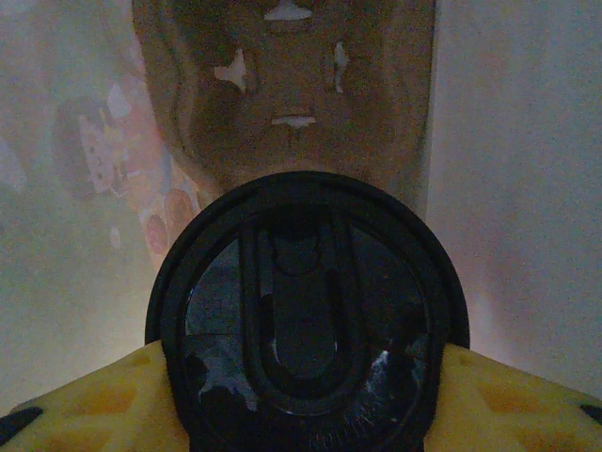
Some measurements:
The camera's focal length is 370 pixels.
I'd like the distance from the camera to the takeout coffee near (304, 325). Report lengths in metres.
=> 0.085 m
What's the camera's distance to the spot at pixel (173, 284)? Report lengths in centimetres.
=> 8.8 cm
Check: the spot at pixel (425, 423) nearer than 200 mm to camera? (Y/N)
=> Y
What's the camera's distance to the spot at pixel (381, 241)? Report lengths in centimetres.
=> 9.0 cm
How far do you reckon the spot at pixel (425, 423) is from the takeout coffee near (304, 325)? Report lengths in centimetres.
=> 3.4 cm
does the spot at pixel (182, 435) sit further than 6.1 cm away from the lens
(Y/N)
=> Y
